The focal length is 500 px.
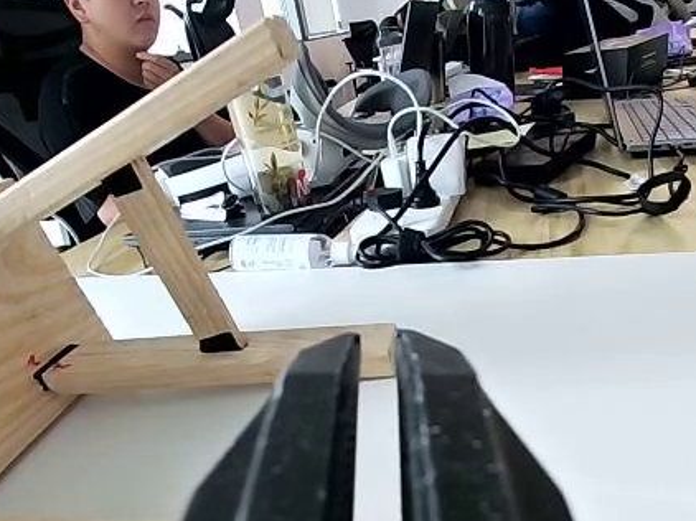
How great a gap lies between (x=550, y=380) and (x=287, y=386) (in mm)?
239

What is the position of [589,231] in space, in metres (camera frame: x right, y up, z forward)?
(0.227, 0.027, 0.463)

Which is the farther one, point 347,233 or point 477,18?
point 477,18

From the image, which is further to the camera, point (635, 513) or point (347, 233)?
point (347, 233)

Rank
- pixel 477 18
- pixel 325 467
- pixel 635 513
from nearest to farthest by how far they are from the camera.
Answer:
1. pixel 325 467
2. pixel 635 513
3. pixel 477 18

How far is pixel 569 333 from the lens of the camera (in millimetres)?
309

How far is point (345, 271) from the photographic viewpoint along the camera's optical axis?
1.526 feet

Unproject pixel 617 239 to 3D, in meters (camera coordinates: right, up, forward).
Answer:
(0.241, 0.018, 0.438)

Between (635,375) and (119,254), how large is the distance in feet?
1.953

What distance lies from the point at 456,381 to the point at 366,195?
1.605 feet

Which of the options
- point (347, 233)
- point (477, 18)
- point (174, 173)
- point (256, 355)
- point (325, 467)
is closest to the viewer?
point (325, 467)

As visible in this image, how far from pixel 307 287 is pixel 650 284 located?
27.0cm

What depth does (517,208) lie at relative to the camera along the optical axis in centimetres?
54.7

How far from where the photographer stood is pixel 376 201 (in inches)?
21.04

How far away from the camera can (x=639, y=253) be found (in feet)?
1.342

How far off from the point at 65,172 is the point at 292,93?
354mm

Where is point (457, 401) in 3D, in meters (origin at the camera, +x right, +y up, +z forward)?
(0.016, -0.020, 0.069)

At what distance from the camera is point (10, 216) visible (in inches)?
11.40

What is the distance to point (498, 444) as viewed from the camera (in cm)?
6.2

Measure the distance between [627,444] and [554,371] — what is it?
0.204ft

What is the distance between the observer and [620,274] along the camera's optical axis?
0.362 metres

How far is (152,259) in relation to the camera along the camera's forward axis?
295 mm
